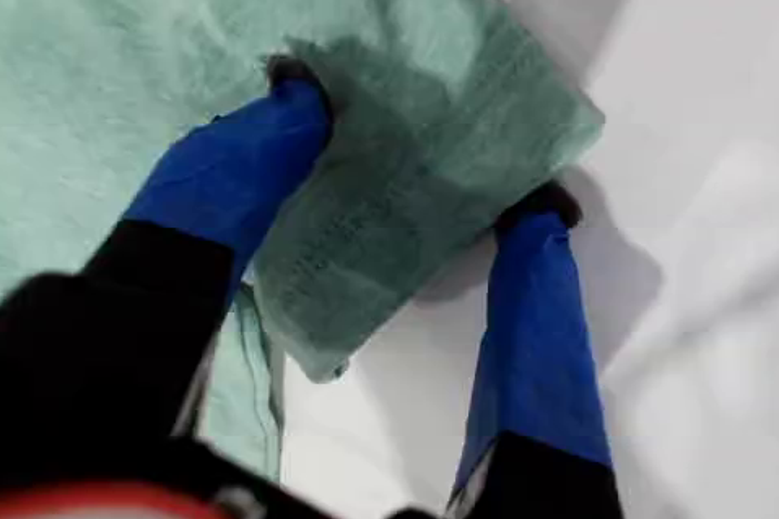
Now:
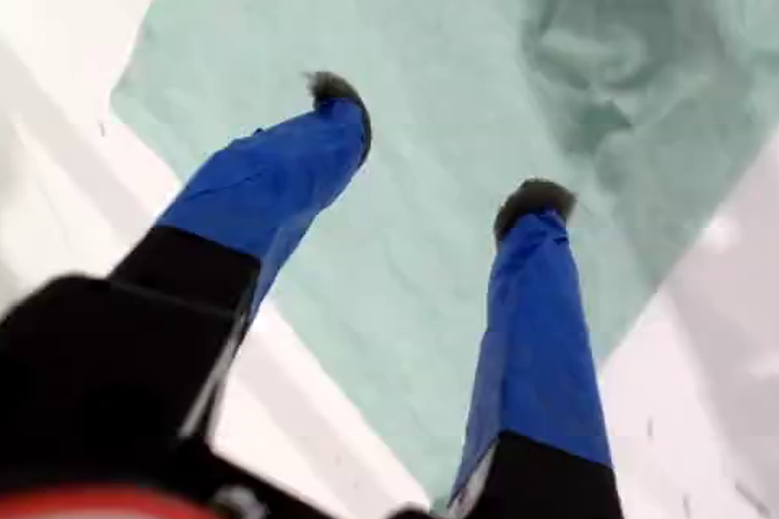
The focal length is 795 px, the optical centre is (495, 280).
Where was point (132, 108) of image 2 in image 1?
out of view
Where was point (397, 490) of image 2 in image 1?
out of view
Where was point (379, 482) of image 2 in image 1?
out of view
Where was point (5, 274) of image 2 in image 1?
out of view
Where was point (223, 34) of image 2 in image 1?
out of view
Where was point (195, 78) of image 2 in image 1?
out of view
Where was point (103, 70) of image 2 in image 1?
out of view
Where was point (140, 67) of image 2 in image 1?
out of view
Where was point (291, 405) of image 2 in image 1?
out of view
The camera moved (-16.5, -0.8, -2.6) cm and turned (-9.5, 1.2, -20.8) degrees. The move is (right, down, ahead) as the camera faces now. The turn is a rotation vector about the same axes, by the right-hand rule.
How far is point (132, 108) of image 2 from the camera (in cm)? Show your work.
In image 1: out of view, so can't triangulate
Depth ≈ 41.0 cm
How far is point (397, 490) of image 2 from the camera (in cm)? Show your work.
In image 1: out of view, so can't triangulate
Depth ≈ 41.2 cm
